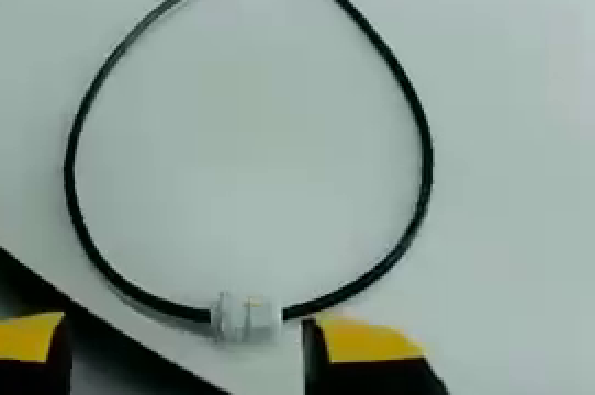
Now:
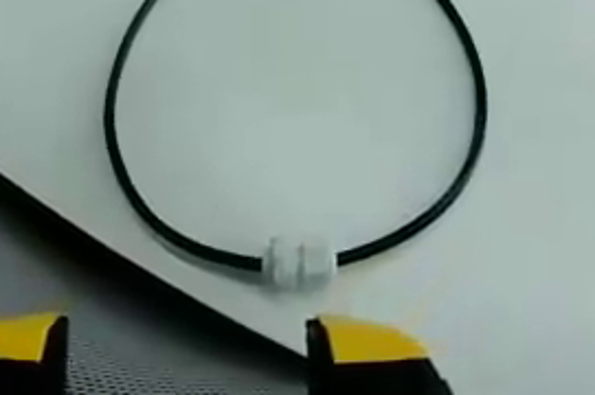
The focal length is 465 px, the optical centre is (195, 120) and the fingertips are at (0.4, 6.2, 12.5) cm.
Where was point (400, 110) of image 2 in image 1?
[349, 174]
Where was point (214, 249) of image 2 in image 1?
[164, 300]
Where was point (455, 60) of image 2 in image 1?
[405, 128]
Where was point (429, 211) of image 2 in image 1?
[375, 269]
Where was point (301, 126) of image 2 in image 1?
[252, 186]
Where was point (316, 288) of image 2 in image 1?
[261, 340]
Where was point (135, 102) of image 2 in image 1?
[94, 154]
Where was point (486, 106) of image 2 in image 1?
[432, 171]
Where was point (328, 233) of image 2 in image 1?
[272, 291]
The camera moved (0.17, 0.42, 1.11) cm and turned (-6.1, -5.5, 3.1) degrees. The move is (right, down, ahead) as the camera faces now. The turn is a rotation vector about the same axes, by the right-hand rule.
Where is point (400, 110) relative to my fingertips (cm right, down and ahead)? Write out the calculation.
In image 1: (349, 174)
Lens distortion: too large to triangulate
Depth by eye ≈ 23.3 cm
Right of the camera ≈ 11.0 cm
Down from the camera ≈ -0.5 cm
Offset = (right, down, depth) − fingertips = (11.0, -0.5, 23.3) − (0.4, 6.2, 12.5) = (10.6, -6.7, 10.8) cm
If I closed now, would that point be between the fingertips? no
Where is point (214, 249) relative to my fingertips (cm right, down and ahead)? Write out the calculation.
In image 1: (164, 300)
Lens distortion: small
Corrected for the turn = (164, 300) rotated by (6.1, 5.5, -3.1) degrees = (217, 245)
Parallax in y = 245 − 249 = -4 px, too small to triangulate
Depth by eye ≈ 21.6 cm
Right of the camera = (x − centre x) × depth ÷ focal length = (214 − 195) × 21.6 ÷ 465 = 0.9 cm
Down from the camera = (y − centre y) × depth ÷ focal length = (249 − 120) × 21.6 ÷ 465 = 6.0 cm
Offset = (right, down, depth) − fingertips = (0.9, 6.0, 21.6) − (0.4, 6.2, 12.5) = (0.5, -0.2, 9.1) cm
If I closed now, would that point be between the fingertips? no
